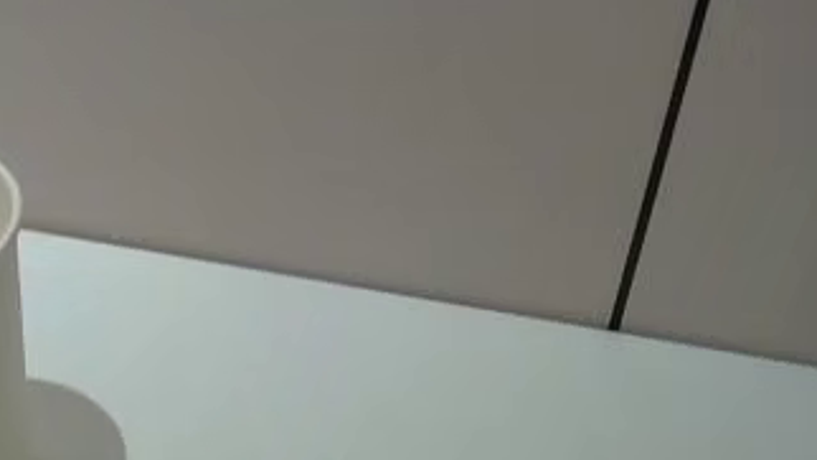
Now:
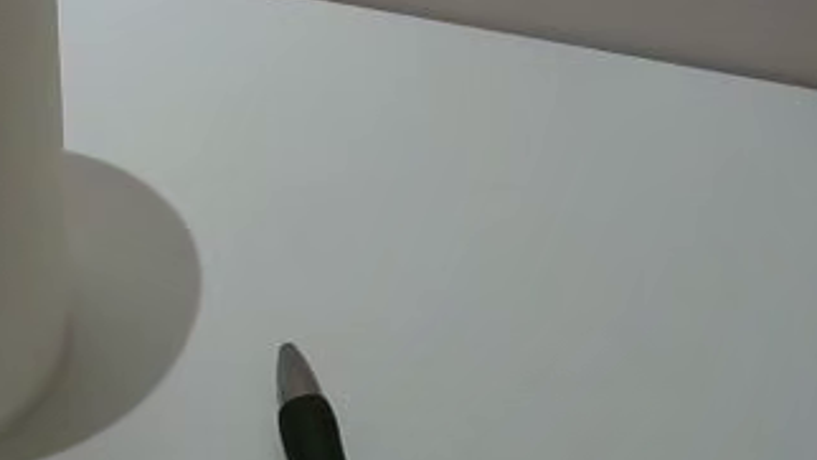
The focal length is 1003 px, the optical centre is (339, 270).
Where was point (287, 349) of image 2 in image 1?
out of view
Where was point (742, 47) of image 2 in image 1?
[537, 295]
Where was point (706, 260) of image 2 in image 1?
[488, 453]
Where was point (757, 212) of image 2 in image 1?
[532, 418]
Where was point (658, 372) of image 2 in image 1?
out of view
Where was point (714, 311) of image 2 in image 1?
out of view
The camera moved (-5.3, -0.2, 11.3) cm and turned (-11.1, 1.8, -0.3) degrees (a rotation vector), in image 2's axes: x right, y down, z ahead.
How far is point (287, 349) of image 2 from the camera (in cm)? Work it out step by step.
Match in image 1: out of view, so can't triangulate
Depth ≈ 22.4 cm
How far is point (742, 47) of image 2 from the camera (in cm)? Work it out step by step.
Match in image 1: (537, 295)
Lens distortion: small
Corrected for the turn = (537, 295) rotated by (11.1, -1.8, 0.3) degrees = (507, 100)
Disparity in x = 507 - 742 = -235 px
Pixels from centre = 507 - 339 = 168 px
Depth = (focal length * move right - pixels from centre * move ahead) / disparity = (1003 * (-5.3) - 168 * 11.3) / (-235) = (-5315.9 - 1898.4) / (-235) = -7214.3 / (-235) = 30.7 cm
